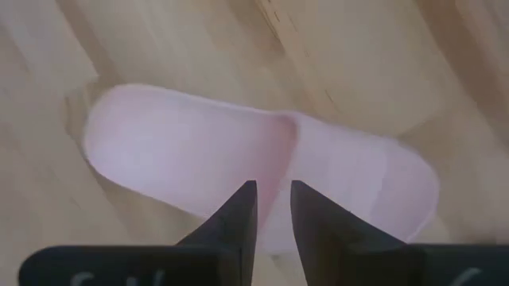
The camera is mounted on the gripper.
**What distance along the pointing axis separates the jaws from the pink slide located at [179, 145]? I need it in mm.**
Approx. 101 millimeters

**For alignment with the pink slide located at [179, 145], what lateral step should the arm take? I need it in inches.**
2.8 inches to the left

